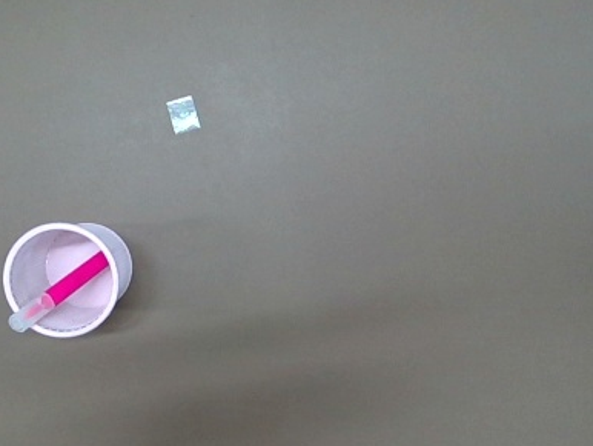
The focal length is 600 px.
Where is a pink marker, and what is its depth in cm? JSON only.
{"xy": [96, 265], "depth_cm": 49.8}
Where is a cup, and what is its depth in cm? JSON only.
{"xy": [76, 319], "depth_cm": 50.8}
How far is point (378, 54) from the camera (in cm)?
53.6
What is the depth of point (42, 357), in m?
0.569
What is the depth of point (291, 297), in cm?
56.6
